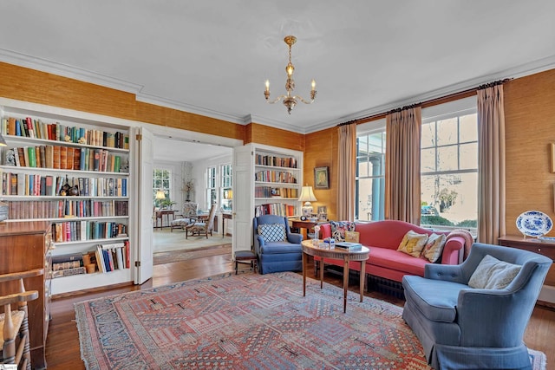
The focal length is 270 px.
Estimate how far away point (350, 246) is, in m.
3.195
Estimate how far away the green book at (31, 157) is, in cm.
330.7
